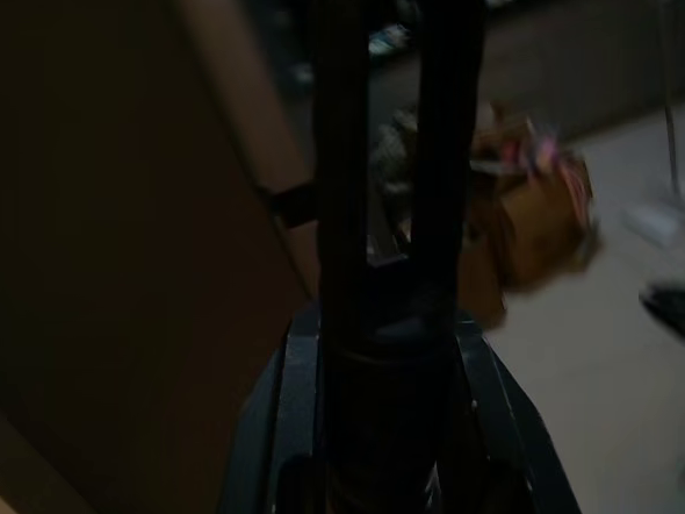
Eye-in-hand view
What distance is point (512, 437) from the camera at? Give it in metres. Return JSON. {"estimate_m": 0.065}
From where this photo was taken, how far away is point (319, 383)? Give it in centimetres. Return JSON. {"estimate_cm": 7.2}
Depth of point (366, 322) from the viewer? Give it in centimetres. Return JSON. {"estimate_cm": 7.0}
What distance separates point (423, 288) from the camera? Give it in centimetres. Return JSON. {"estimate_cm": 7.3}
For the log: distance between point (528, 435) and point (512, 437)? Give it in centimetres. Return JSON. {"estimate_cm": 0.3}
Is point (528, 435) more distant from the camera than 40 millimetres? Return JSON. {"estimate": true}
